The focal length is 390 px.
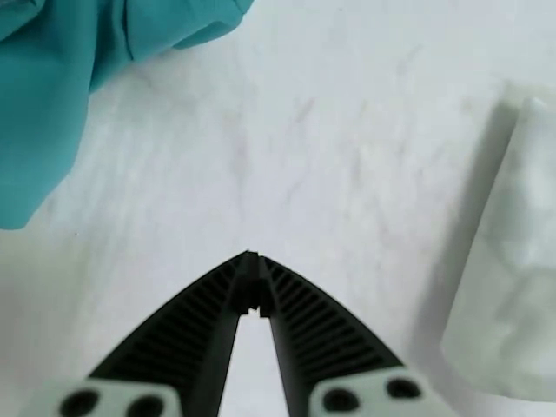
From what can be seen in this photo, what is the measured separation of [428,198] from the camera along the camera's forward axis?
198mm

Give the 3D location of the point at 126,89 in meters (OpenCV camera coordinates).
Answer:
(-0.067, -0.052, 0.175)

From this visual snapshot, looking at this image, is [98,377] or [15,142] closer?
[98,377]

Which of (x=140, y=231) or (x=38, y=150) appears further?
(x=140, y=231)

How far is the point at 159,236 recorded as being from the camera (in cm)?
19.4

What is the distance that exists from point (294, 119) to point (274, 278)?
89 millimetres

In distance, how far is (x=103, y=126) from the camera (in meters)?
0.179

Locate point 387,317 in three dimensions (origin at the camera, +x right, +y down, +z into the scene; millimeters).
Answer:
(60, 60, 214)

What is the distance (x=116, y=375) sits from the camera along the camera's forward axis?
8.0 cm

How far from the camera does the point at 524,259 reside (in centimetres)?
21.0

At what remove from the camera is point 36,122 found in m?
0.143

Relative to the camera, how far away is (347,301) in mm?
210

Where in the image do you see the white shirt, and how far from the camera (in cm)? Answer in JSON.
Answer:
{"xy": [512, 261], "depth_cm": 20.9}

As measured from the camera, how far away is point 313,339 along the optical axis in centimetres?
9.2

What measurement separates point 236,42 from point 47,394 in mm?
150

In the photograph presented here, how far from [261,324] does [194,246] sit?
5.7 cm

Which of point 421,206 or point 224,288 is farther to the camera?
point 421,206

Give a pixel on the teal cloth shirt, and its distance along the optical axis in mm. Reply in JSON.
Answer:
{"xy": [52, 78], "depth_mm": 136}

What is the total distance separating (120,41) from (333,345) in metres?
0.127
